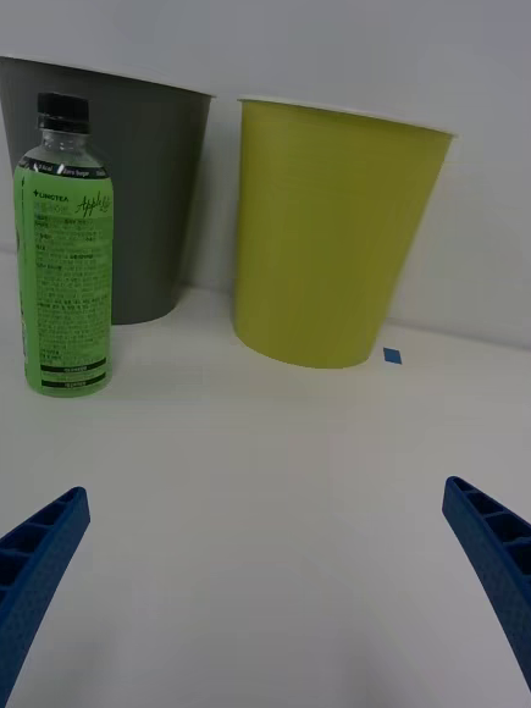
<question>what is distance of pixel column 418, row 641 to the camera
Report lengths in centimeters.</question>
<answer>approx. 22.7 centimeters</answer>
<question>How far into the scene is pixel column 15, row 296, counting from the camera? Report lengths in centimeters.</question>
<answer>approx. 51.8 centimeters</answer>
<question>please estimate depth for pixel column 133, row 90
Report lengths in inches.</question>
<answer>approx. 15.1 inches</answer>
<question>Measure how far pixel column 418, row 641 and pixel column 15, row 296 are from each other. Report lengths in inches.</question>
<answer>approx. 19.4 inches</answer>
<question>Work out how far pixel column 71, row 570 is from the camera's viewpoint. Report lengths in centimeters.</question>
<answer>approx. 23.2 centimeters</answer>
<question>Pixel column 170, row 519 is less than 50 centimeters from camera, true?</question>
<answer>yes</answer>
